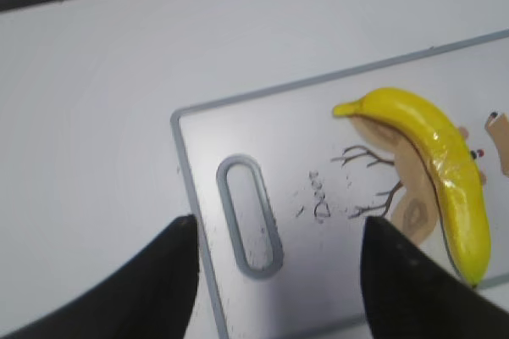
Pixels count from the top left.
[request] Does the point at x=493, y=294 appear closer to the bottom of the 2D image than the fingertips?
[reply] yes
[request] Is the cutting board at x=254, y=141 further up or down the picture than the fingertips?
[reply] up
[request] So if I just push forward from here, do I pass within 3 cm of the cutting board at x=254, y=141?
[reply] no
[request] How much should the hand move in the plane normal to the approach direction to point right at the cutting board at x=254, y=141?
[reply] 0.8 in left and 2.5 in down
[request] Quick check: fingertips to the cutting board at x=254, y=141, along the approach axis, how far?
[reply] 10.0 in
